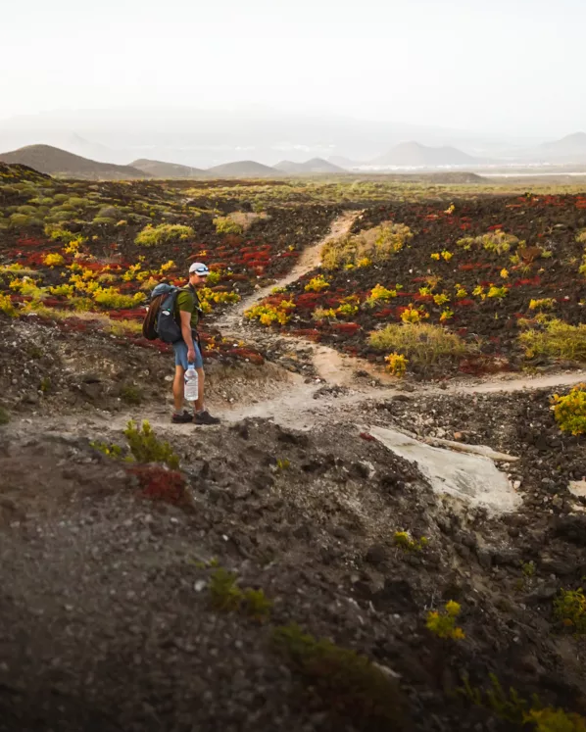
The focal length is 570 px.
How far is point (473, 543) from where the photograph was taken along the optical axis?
9.46 m

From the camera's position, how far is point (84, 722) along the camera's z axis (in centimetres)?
436

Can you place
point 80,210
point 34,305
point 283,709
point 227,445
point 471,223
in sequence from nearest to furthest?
point 283,709 < point 227,445 < point 34,305 < point 471,223 < point 80,210

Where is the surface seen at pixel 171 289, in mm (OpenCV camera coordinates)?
(-2110, -1349, 9898)

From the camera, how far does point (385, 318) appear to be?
21.6 metres

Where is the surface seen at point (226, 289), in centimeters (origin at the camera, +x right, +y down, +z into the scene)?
(-303, -355, 2597)

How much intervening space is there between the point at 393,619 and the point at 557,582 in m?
3.75

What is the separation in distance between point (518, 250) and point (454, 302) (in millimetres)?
6883

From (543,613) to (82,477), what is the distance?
6.71 meters

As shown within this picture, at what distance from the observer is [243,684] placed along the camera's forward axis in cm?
478

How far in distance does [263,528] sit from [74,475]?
8.23 ft

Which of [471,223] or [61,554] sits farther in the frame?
[471,223]

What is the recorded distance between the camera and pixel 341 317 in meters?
22.0

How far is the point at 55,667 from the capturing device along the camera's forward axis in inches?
187

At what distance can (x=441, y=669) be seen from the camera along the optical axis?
5.87 metres

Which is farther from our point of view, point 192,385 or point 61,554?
point 192,385

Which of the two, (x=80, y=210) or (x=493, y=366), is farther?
(x=80, y=210)

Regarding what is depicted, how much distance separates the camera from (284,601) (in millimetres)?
5895

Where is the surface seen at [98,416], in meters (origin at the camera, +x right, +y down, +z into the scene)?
(-3.80, 0.97, 11.25)

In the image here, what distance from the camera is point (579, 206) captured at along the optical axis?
3224 centimetres

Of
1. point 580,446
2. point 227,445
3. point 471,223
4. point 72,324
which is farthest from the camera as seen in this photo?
point 471,223

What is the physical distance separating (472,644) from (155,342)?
1109 cm

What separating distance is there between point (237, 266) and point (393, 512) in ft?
73.0
